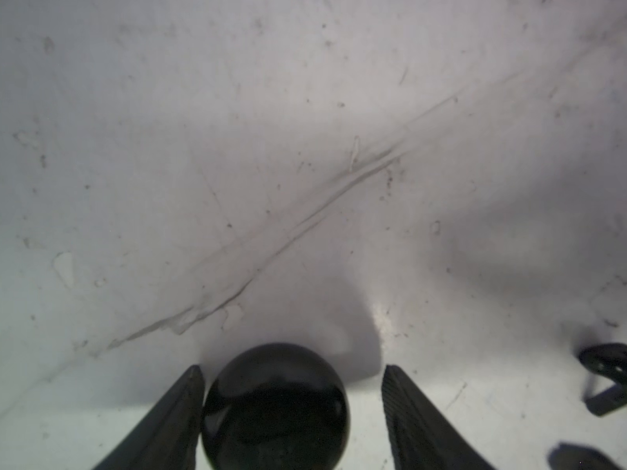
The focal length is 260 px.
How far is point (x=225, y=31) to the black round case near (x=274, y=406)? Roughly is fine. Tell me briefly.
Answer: It's about 104 mm.
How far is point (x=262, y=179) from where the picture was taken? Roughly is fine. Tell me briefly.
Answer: Maybe 83 mm.
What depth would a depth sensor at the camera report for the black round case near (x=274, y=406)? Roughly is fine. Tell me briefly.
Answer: 81 mm or so.
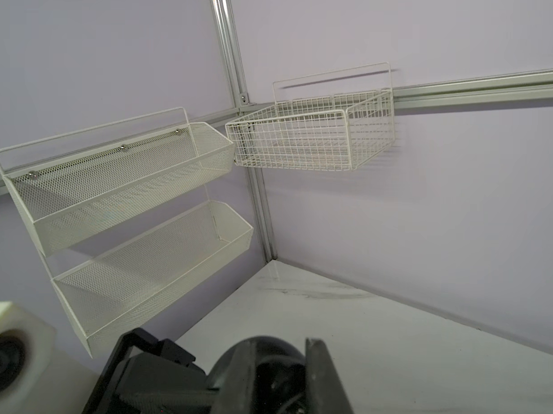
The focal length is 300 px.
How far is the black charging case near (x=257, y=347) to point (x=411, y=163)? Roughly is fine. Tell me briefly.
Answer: It's about 516 mm.
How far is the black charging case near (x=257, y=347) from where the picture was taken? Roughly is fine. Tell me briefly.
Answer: Maybe 94 mm.
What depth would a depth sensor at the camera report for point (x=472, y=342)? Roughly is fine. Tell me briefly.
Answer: 521 mm or so.
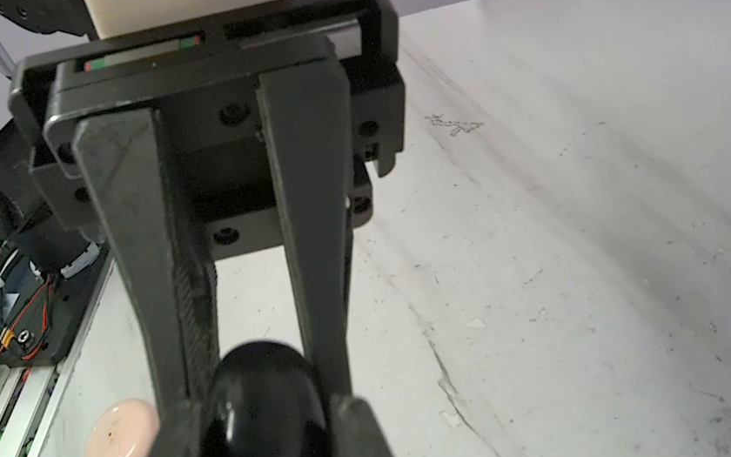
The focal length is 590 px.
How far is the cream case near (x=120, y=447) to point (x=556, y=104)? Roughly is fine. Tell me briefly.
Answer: It's about 386 mm.
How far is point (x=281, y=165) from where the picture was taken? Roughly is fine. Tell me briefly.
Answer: Maybe 124 mm.
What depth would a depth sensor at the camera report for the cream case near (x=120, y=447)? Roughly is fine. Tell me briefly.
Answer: 364 mm or so.
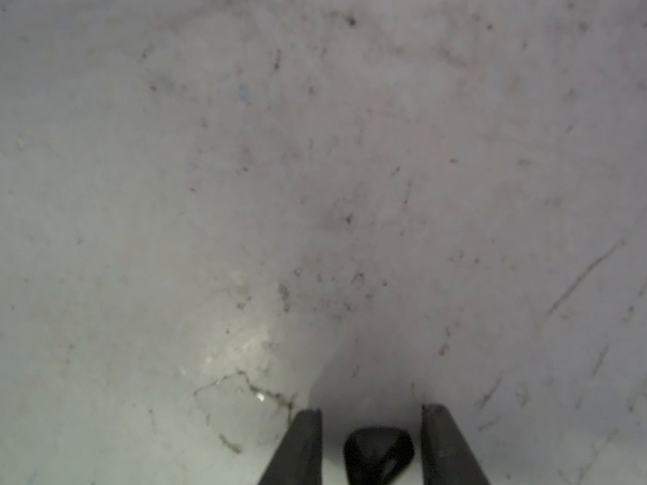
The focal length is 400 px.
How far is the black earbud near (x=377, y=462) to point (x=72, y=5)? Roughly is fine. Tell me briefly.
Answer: It's about 117 mm.
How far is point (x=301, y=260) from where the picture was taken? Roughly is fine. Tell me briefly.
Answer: Maybe 94 mm.
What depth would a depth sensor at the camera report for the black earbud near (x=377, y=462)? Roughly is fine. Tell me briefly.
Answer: 97 mm or so.
